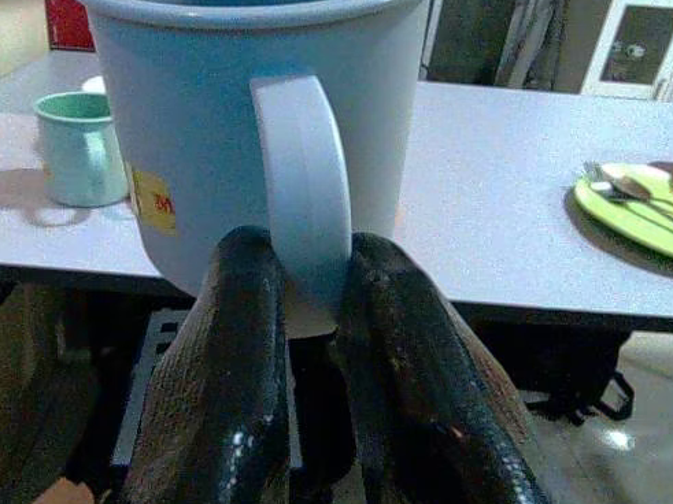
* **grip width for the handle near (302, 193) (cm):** 1.3
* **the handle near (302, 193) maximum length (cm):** 3.8
